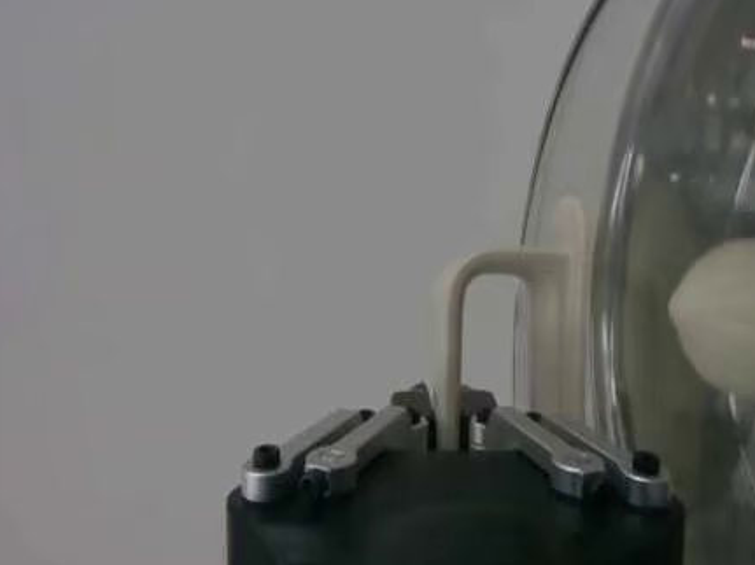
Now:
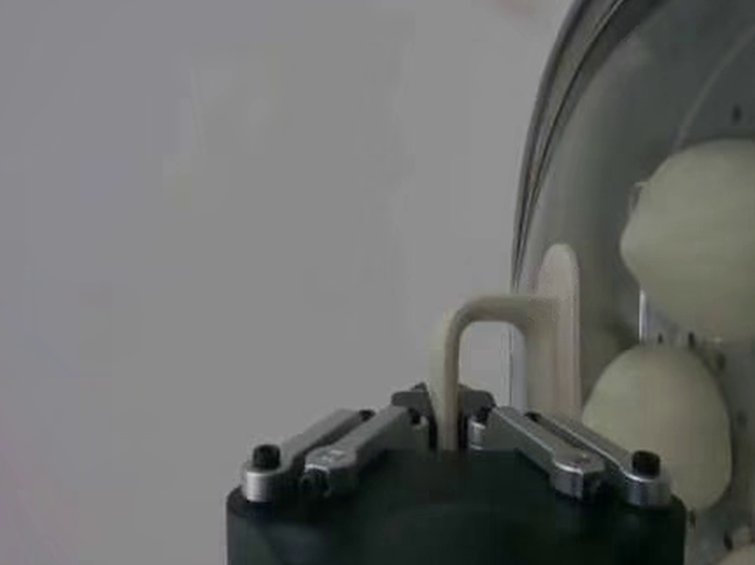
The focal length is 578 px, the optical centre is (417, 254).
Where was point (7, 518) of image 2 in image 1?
[66, 364]
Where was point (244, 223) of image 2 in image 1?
[314, 104]
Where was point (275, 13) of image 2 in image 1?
out of view
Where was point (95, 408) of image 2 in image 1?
[154, 270]
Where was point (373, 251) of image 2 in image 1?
[441, 147]
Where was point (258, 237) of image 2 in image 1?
[327, 120]
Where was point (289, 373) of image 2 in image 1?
[346, 259]
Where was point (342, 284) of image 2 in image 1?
[406, 177]
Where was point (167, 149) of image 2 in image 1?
[243, 20]
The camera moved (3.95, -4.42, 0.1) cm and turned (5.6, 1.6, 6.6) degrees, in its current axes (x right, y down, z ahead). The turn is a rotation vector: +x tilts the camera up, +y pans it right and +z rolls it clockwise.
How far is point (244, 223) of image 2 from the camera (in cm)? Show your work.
Same point in image 1: (314, 104)
Lens distortion: small
With the camera's turn undone = (314, 104) rotated by (-5.6, -1.6, -6.6) degrees = (286, 176)
Parallax in y = 176 - 223 = -47 px
Pixels from centre = 176 - 254 = -78 px
Depth = (focal length × move down - pixels from centre × move ahead) / parallax = (578 × (-4.42) - (-78) × 0.1) / (-47) = (-2554.76 - (-7.8)) / (-47) = -2546.96 / (-47) = 54.2 cm
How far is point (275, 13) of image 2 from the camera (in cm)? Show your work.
Same point in image 1: out of view, so can't triangulate
Estimated depth ≈ 55.0 cm
